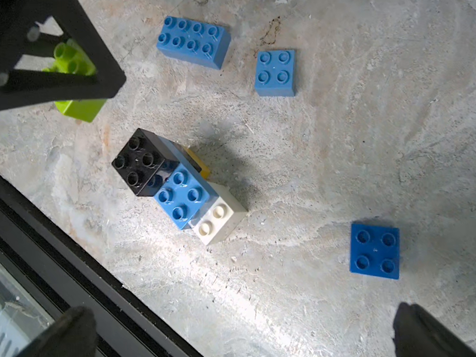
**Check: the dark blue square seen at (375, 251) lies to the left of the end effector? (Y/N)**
N

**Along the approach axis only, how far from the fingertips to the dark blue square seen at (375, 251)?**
about 10.3 centimeters

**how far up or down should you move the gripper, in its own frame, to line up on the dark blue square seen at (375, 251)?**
down by 7.3 centimeters

